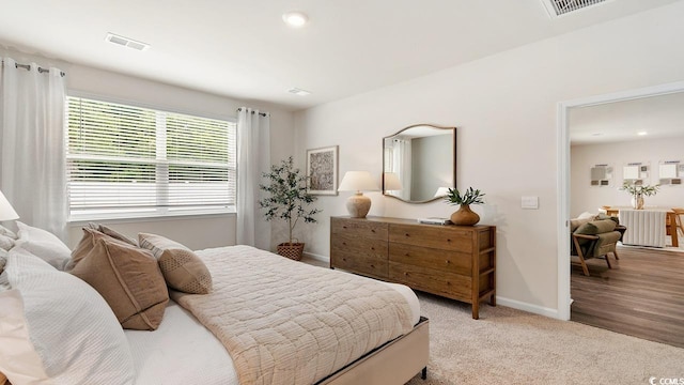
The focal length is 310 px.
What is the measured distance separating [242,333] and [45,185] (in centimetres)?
340

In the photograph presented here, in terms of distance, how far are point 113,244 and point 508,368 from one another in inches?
93.8

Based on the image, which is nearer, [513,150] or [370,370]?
[370,370]

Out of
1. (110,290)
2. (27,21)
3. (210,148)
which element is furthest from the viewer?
(210,148)

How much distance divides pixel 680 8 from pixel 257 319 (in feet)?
11.8

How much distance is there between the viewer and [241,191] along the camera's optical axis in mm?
4750

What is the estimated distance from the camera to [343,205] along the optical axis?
15.8ft

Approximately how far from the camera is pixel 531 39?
9.43 ft

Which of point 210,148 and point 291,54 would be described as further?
point 210,148

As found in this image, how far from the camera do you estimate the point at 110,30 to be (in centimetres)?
271

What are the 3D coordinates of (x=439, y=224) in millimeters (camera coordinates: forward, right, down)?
(3182, 996, 321)

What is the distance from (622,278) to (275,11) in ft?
16.9

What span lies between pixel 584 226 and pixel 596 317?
185 centimetres

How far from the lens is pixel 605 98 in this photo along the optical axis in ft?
8.55

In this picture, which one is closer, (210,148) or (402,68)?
(402,68)

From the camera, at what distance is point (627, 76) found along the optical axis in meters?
2.52

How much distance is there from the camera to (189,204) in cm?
439

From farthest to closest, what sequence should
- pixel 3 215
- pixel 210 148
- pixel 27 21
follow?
pixel 210 148
pixel 27 21
pixel 3 215

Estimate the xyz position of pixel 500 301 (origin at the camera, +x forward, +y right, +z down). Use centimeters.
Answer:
(316, 161, 110)

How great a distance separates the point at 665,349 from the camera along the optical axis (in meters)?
2.25

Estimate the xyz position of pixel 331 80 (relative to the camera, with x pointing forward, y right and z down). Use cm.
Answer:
(397, -13, -142)

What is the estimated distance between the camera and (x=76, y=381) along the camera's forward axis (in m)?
0.88

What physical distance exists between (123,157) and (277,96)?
216cm
